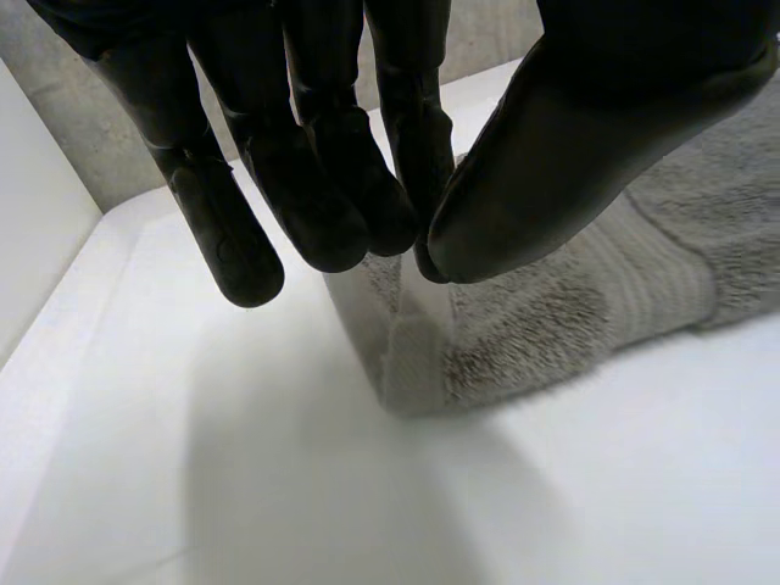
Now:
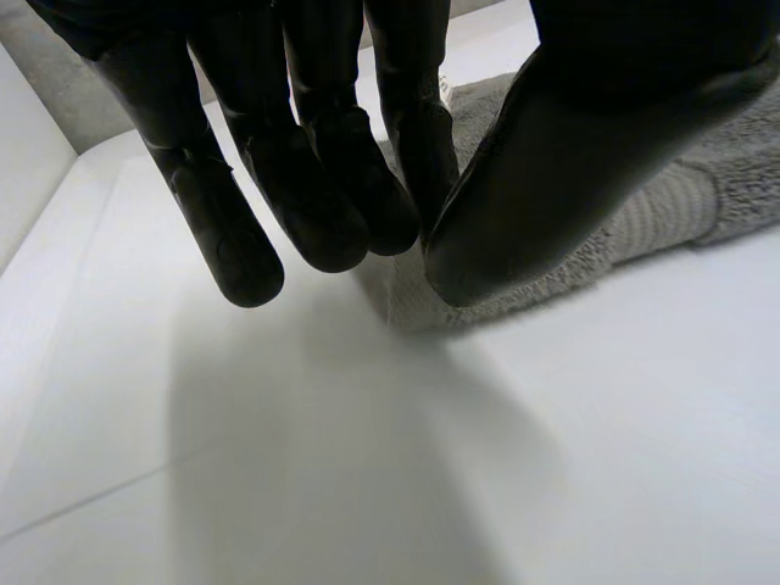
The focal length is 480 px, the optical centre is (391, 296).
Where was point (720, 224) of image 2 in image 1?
[721, 310]
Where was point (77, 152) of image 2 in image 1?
[102, 212]
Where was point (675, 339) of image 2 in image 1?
[678, 432]
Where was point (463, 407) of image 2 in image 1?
[461, 501]
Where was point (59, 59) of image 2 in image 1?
[90, 126]
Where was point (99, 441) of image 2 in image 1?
[99, 524]
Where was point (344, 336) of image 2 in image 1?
[345, 417]
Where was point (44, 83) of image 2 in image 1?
[75, 148]
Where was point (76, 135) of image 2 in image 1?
[102, 196]
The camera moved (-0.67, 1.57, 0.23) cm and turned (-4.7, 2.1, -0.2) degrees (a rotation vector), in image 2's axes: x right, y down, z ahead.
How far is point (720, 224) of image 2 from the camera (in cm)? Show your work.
Match in image 1: (721, 310)
Lens distortion: small
Without the rotation = (721, 310) rotated by (4.7, -2.1, 0.2) degrees = (696, 272)
Disparity in y = 272 - 224 = 48 px
Pixels from centre = 272 - 296 = -24 px
Depth = (focal length · move down - pixels from centre · move ahead) / disparity = (480 · 1.57 - (-24) · 0.23) / 48 = (753.6 - (-5.52)) / 48 = 759.12 / 48 = 15.8 cm
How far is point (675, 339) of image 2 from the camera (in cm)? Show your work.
Match in image 1: (678, 432)
Lens distortion: small
Without the rotation = (678, 432) rotated by (4.7, -2.1, 0.2) degrees = (649, 389)
Disparity in y = 389 - 339 = 50 px
Pixels from centre = 389 - 296 = 93 px
Depth = (focal length · move down - pixels from centre · move ahead) / disparity = (480 · 1.57 - 93 · 0.23) / 50 = (753.6 - 21.39) / 50 = 732.21 / 50 = 14.6 cm
